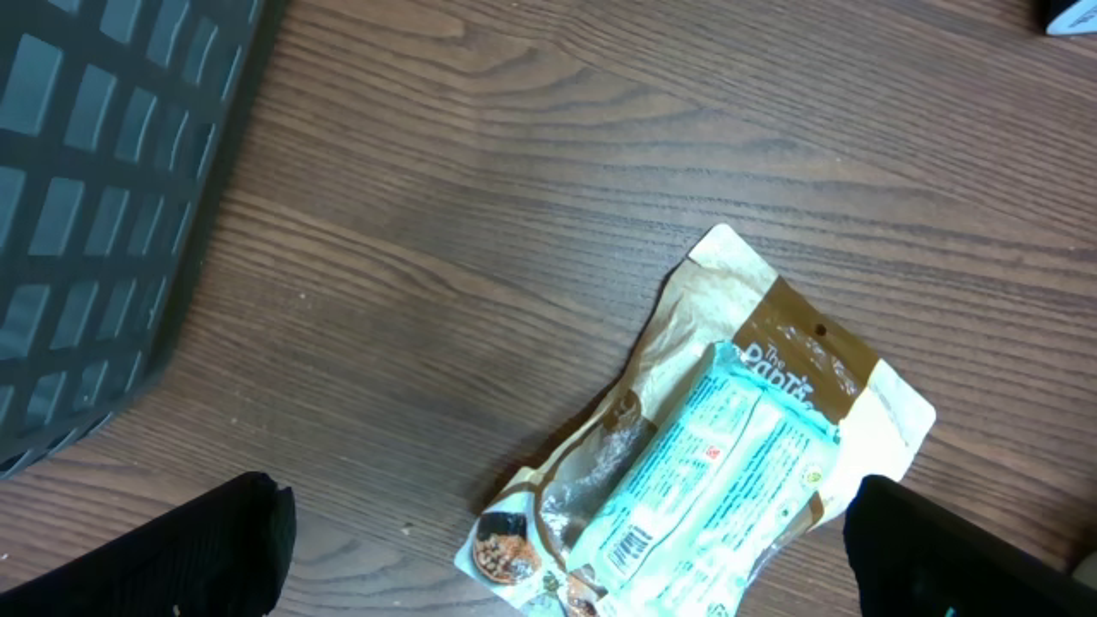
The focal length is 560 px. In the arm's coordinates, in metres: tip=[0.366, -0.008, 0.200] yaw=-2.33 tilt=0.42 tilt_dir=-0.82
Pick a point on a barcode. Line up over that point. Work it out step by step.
Barcode: pixel (629, 549)
Going straight down, the gripper lands at: (537, 358)
Gap right in the picture ≈ 0.042 m
Gap up in the picture ≈ -0.081 m
Picture right, in the arm's axes = (cos(yaw), sin(yaw)) = (cos(-2.33), sin(-2.33)) = (-0.688, -0.725)
Picture up, in the arm's axes = (-sin(yaw), cos(yaw)) = (0.725, -0.688)
Move = gap right * picture right + gap up * picture up = 0.042 * (-0.688, -0.725) + (-0.081) * (0.725, -0.688) = (-0.088, 0.025) m
New position = tip + move = (0.366, -0.008) + (-0.088, 0.025) = (0.278, 0.017) m
Distance to move = sqrt((-0.088)^2 + 0.025^2) = 0.091 m
Lined up before moving (within 0.02 m)? 0.091 >= 0.02, so no
